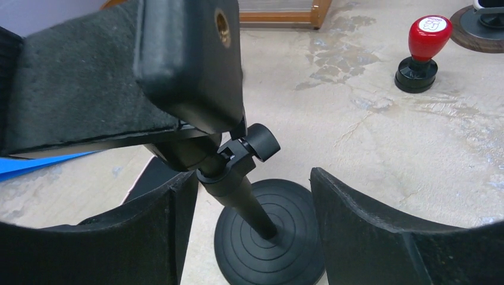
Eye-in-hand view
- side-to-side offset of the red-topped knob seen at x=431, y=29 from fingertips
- Right 17 cm.
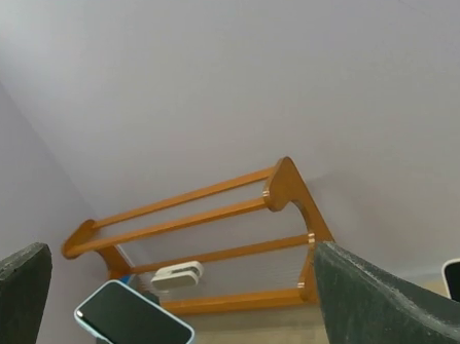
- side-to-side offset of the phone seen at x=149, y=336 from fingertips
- Left 4 cm.
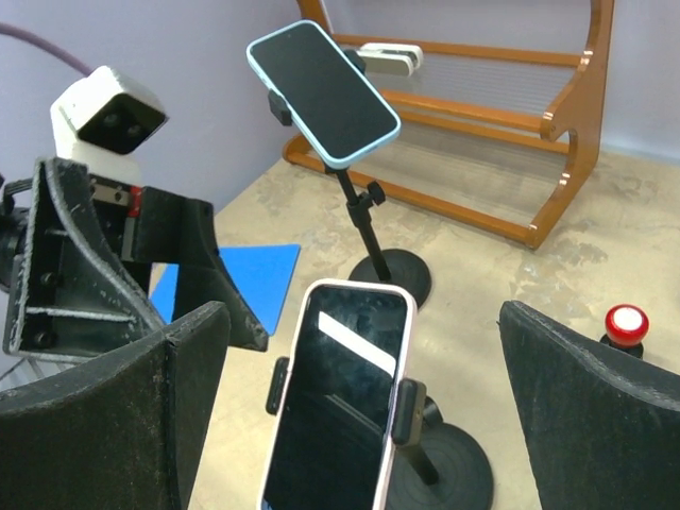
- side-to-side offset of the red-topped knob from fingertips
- Right 23 cm.
